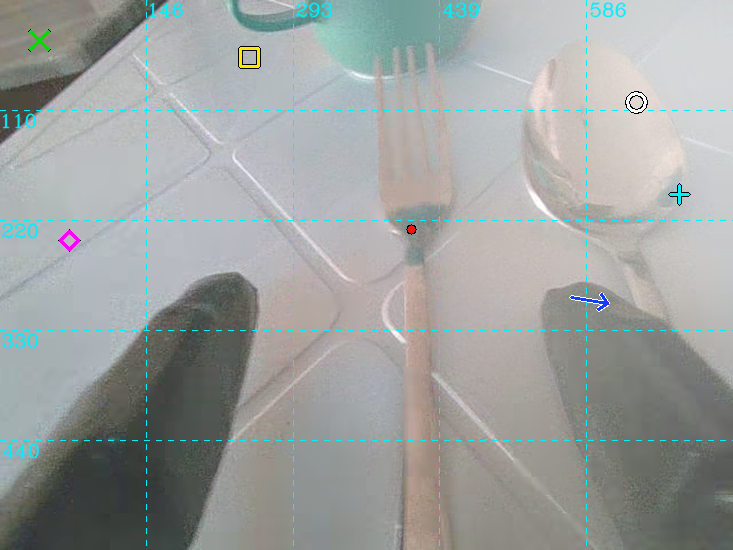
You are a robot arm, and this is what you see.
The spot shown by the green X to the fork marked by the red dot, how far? roughly 0.419 m
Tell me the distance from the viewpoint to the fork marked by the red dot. roughly 0.133 m
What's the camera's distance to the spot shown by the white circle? roughly 0.125 m
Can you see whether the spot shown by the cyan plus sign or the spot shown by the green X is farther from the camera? the spot shown by the green X
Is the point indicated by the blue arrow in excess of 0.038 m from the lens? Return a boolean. true
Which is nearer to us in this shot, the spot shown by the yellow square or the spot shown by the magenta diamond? the spot shown by the magenta diamond
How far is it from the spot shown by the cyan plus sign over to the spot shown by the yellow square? roughly 0.213 m
